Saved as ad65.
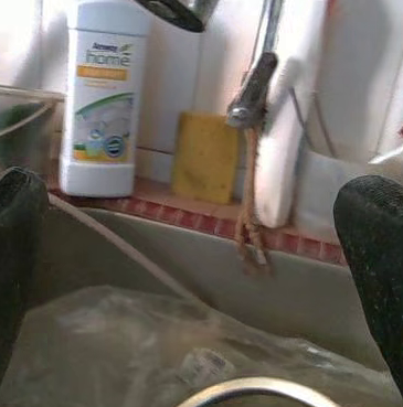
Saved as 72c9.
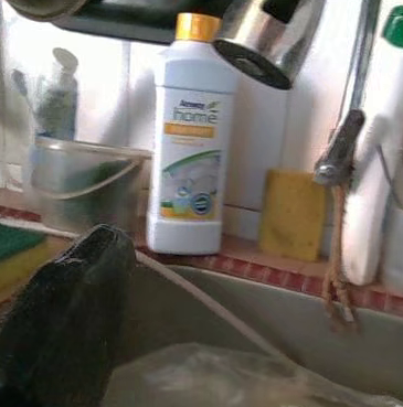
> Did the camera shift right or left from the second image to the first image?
Right.
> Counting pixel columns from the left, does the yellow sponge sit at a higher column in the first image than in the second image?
No.
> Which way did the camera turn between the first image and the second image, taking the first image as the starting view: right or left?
Left.
